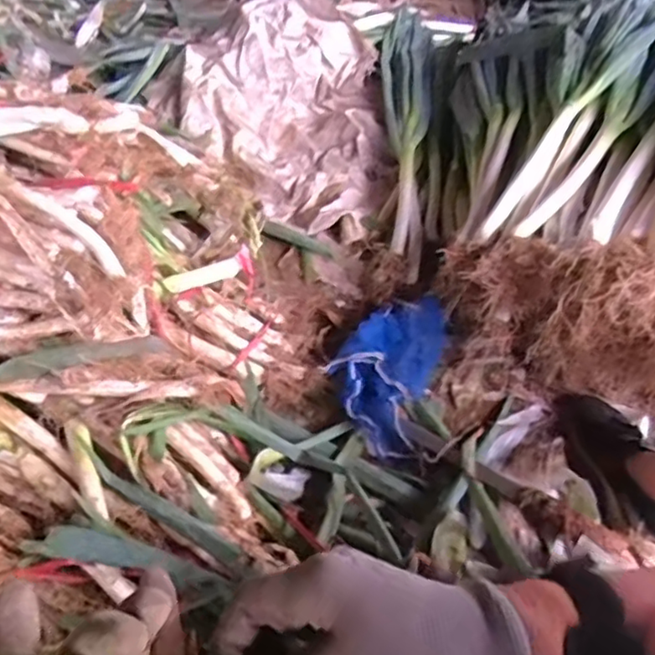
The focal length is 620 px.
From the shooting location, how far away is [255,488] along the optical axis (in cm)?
79.6

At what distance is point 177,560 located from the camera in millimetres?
680

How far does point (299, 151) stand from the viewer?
1.408m

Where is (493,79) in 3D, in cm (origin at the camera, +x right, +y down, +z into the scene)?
(33.9, -50.4, 125.7)

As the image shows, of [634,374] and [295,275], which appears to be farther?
[295,275]

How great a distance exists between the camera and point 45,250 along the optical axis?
693 mm

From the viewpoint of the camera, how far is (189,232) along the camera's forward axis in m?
1.145

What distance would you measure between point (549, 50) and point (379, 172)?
16.01 inches

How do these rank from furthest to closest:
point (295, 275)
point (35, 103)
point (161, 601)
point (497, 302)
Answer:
point (295, 275) → point (497, 302) → point (35, 103) → point (161, 601)

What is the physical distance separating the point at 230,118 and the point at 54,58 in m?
0.509

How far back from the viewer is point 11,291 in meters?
0.718

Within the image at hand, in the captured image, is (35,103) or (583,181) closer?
(35,103)

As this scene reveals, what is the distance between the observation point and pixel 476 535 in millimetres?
763

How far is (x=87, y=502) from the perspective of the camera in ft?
2.231

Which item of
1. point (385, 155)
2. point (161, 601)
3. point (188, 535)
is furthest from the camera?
point (385, 155)

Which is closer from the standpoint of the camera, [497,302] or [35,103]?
[35,103]

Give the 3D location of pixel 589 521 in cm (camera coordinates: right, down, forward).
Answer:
(31.5, 23.3, 74.2)

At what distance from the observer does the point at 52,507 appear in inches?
28.30

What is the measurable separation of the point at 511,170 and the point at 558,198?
227 mm

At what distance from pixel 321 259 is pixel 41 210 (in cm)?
55.5

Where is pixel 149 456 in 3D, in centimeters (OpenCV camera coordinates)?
(-21.1, 15.4, 73.2)

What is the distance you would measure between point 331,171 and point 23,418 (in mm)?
835

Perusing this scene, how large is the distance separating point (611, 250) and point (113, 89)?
1.080 metres
